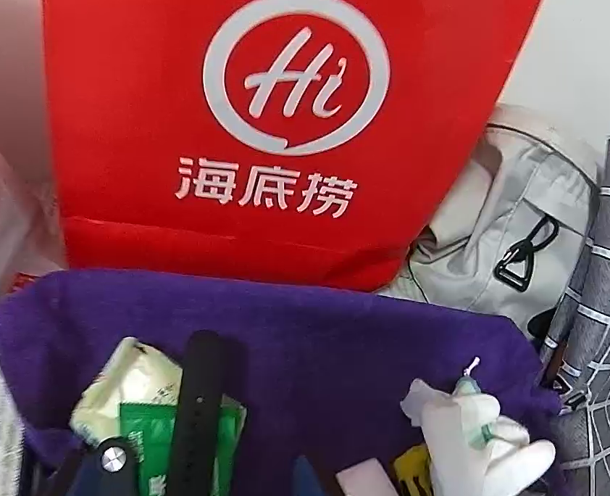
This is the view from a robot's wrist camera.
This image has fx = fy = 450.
<question>which one closer to camera, the point at 466,197 or the point at 189,495?</question>
<answer>point at 189,495</answer>
<question>Camera distance of the point at 202,12 (mm)? Number only.</question>
<answer>165</answer>
<question>So how far away from us is the point at 472,461 in this picture (mm)? Number only.</question>
<answer>190</answer>
<question>Less than 200 millimeters between the lens and the point at 309,378? Reply YES or NO.</question>
<answer>NO</answer>
